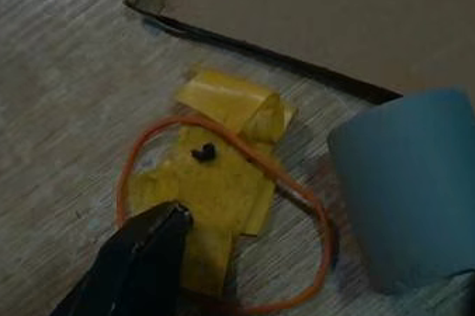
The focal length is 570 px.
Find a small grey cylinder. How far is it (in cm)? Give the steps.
Pixel: (429, 214)
Edge pixels: (388, 102), (452, 273)
Apparent size = sqrt((452 - 388)^2 + (273 - 102)^2) = 183 px
Physical size ≈ 3.2 cm
Distance from the camera = focal length * physical size / apparent size = 570 * 3.2 / 183 = 10.0 cm
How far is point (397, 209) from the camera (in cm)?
10.2
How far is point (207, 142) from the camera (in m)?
0.12
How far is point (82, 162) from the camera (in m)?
0.13
